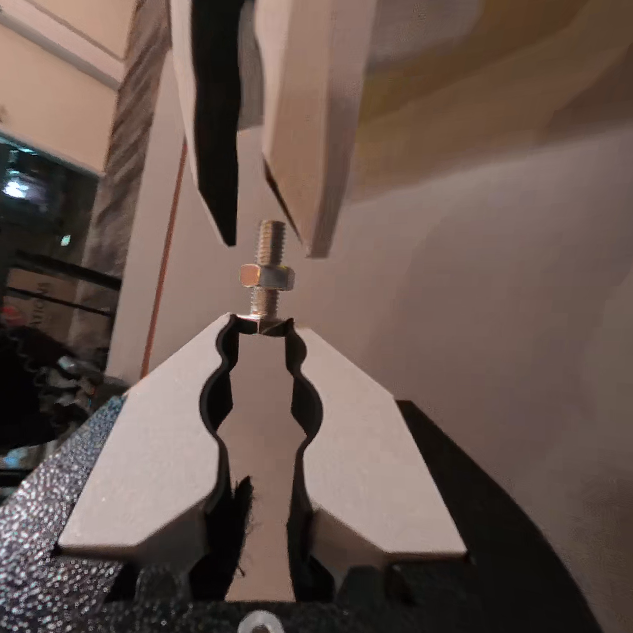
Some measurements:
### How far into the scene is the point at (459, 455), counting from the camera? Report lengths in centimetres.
8.3 centimetres or so.

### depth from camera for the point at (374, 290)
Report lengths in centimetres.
It's about 27.2 centimetres away.

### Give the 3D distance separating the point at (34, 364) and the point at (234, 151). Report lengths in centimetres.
roughly 169.4 centimetres

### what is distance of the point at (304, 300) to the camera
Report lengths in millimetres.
Close to 317 millimetres.

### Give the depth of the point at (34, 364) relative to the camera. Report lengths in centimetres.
It's 141.1 centimetres away.

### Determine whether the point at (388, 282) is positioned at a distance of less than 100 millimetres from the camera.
No.

